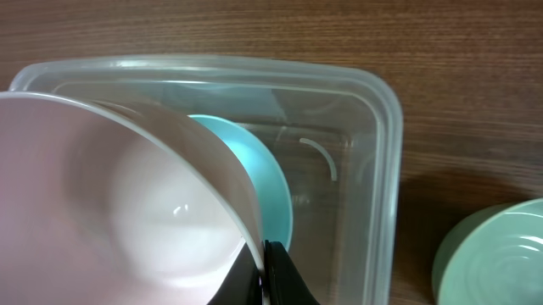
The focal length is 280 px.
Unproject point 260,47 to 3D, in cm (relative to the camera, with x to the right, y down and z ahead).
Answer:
(-0.7, -8.1, 21.5)

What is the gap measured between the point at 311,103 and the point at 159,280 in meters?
0.148

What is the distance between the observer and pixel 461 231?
0.169 m

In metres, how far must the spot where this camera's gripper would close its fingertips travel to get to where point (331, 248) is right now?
0.119

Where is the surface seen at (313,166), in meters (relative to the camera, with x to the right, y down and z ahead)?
(0.033, 0.011, 0.203)

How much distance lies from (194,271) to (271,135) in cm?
11.2

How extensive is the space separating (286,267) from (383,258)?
0.488 ft

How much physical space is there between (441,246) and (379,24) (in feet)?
0.520

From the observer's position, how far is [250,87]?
212 millimetres

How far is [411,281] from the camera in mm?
187

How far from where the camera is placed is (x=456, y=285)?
0.591ft

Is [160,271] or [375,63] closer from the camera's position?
[160,271]

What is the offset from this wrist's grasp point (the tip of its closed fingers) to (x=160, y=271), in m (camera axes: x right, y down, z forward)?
(-0.053, 0.024, 0.040)

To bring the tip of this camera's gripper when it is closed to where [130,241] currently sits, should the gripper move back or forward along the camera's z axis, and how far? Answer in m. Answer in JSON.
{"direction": "forward", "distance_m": 0.039}

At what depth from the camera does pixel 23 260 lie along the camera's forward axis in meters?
0.114

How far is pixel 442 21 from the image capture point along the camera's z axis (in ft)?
0.613

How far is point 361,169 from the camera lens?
0.196m

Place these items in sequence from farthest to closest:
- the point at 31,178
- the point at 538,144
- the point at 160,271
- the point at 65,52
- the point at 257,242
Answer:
the point at 65,52 → the point at 538,144 → the point at 160,271 → the point at 31,178 → the point at 257,242

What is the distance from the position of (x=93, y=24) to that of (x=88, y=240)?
8.38 inches

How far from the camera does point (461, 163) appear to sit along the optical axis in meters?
0.182

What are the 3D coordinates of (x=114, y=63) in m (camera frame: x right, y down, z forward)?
(-0.138, -0.078, 0.244)

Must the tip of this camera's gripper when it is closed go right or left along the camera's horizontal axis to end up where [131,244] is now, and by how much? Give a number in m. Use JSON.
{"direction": "left", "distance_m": 0.067}

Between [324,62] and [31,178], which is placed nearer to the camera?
[31,178]

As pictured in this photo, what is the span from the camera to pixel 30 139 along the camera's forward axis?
4.15 inches

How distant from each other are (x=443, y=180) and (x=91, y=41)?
12.34 inches

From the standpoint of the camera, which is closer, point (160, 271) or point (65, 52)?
point (160, 271)

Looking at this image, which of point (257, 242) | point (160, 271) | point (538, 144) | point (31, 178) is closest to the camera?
point (257, 242)
